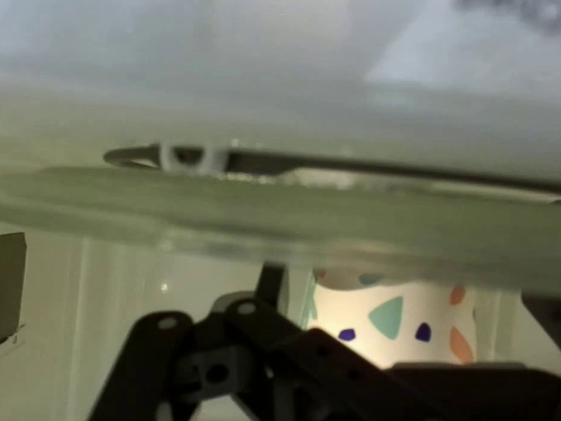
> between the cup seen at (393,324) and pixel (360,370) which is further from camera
The cup seen at (393,324).
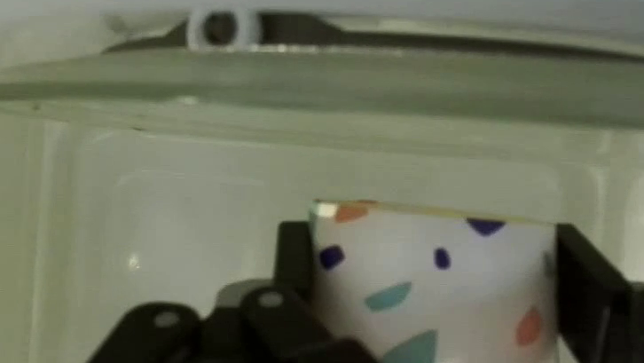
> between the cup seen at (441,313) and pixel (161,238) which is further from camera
Pixel (161,238).
